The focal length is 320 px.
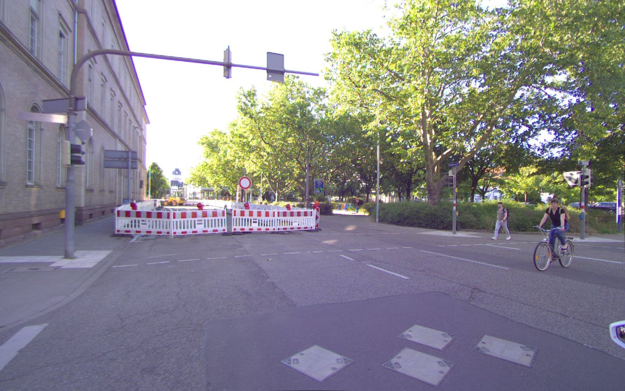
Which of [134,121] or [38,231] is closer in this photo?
[38,231]

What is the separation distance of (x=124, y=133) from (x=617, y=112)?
36.8 metres

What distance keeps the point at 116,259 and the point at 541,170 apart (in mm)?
26993

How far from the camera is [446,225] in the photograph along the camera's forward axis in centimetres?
1790

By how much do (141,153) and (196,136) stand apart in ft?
96.3

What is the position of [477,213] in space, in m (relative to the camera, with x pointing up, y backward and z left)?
(-0.86, -18.67, -9.48)

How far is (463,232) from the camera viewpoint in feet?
54.3

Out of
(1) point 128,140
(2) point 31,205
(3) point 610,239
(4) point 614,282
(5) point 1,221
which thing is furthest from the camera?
(1) point 128,140

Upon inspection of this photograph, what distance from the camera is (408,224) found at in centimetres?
2010

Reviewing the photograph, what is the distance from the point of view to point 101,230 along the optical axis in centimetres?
1405

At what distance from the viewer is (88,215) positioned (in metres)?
17.9

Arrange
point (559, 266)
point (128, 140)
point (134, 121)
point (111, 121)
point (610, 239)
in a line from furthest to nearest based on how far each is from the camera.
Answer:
1. point (134, 121)
2. point (128, 140)
3. point (111, 121)
4. point (610, 239)
5. point (559, 266)

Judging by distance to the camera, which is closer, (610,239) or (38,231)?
(38,231)

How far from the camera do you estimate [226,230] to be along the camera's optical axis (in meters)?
16.5

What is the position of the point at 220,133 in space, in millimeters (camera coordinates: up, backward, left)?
(14183, -73186, 21579)

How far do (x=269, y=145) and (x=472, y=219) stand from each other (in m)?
21.6

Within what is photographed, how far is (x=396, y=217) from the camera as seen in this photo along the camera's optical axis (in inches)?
818

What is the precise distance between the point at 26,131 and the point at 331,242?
11.8 m

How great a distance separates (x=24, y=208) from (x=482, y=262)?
47.2 ft

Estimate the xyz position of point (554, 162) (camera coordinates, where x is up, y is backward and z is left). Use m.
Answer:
(2.38, -22.38, -16.72)

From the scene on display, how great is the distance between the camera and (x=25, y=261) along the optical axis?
762 centimetres

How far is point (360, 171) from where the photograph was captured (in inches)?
1790
